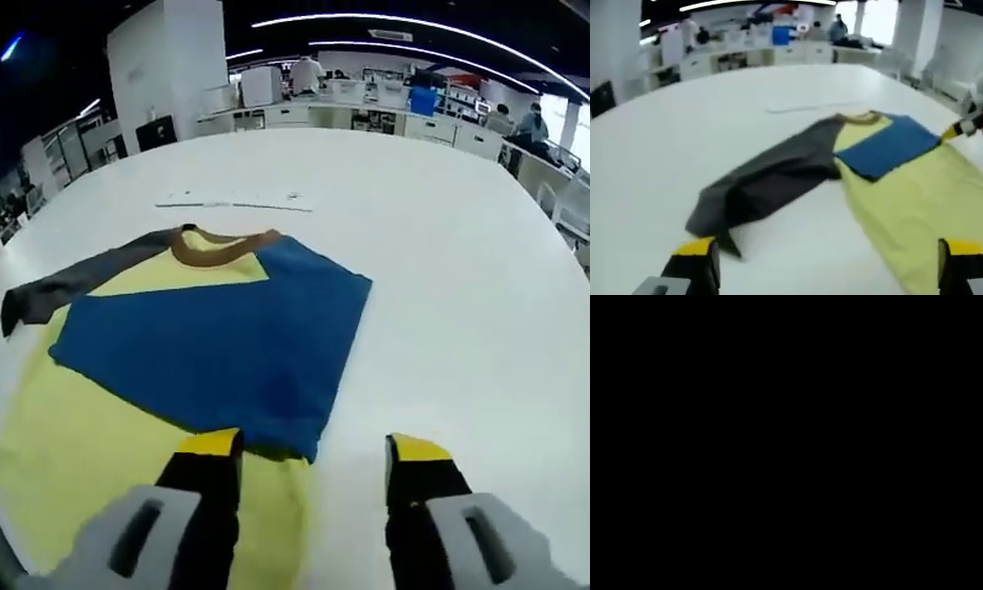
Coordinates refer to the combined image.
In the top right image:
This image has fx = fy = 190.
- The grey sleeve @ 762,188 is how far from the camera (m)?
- 0.271 metres or so.
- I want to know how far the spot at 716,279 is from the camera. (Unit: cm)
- That's 8.1 centimetres.
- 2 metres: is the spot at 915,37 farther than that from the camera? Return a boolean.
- true
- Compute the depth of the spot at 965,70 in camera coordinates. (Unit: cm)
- 255.3 centimetres or so.
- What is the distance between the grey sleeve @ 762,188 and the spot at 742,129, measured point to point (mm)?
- That's roughly 190 millimetres.
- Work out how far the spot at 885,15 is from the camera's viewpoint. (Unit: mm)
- I'd estimate 3912 millimetres.
